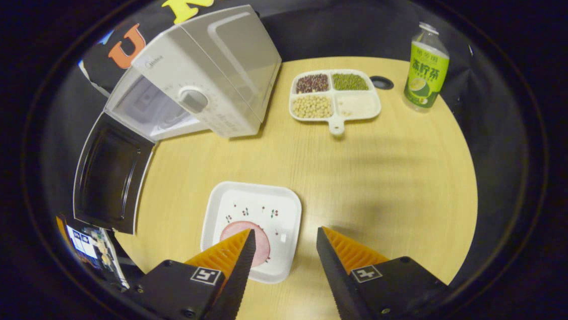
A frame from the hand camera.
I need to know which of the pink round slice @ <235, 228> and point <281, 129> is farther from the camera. Point <281, 129>.
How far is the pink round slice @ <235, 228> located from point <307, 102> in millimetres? Approx. 260 millimeters.
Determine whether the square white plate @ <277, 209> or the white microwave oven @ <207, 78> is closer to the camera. The white microwave oven.
